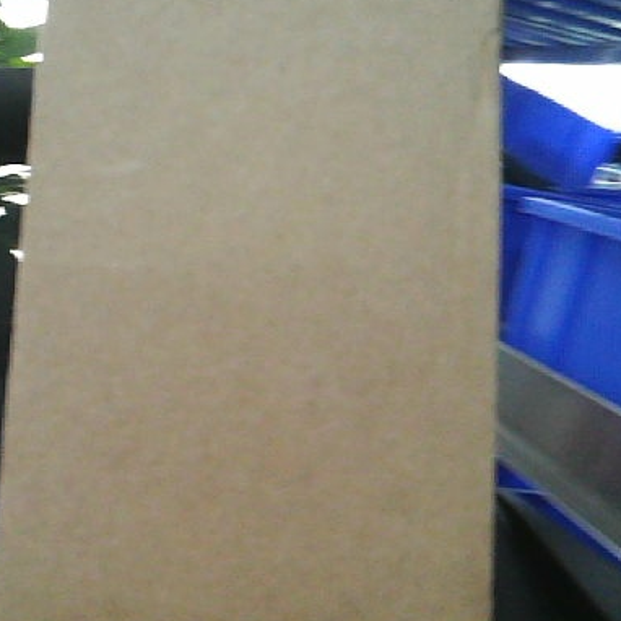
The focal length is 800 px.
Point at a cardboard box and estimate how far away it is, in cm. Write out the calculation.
Location: (244, 369)
Edge pixels: (13, 348), (494, 357)
Size in the image = sqrt((494 - 13)**2 + (357 - 348)**2) = 481 px
Real size ~ 4.9 cm
Depth = focal length * real size / size in the image = 800 * 4.9 / 481 = 8.1 cm
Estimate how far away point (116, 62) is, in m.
0.084
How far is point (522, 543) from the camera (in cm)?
9.5
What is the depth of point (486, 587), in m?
0.079
